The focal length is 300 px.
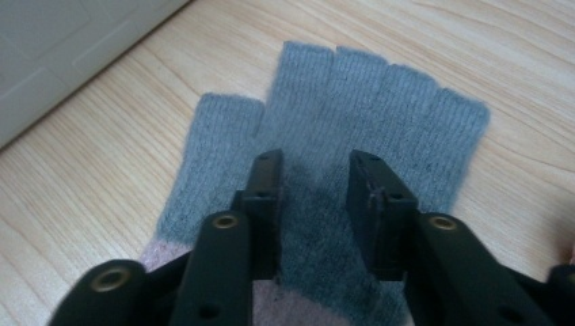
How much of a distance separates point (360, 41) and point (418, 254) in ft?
0.39

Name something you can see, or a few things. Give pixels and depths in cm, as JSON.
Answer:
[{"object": "grey fingerless glove", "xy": [379, 107], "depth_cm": 12.5}]

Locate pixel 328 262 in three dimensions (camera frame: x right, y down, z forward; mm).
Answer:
(13, 32, 93)

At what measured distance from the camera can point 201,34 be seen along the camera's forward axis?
0.497ft

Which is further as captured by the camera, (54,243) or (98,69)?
(98,69)

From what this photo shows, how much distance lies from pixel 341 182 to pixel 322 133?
2.0cm

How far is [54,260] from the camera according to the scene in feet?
0.35

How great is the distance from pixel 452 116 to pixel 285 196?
82 mm

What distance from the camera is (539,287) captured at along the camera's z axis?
6.0 cm

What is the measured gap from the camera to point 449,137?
12.2 cm

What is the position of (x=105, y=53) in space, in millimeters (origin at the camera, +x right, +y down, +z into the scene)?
(-84, -50, 135)

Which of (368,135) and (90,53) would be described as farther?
(90,53)

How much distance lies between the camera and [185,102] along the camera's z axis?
13.5 centimetres

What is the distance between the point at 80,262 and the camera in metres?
0.11

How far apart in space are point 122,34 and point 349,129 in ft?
0.37

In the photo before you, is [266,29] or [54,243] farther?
[266,29]

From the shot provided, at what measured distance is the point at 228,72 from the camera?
142 mm

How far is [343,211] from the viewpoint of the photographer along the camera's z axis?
0.10m
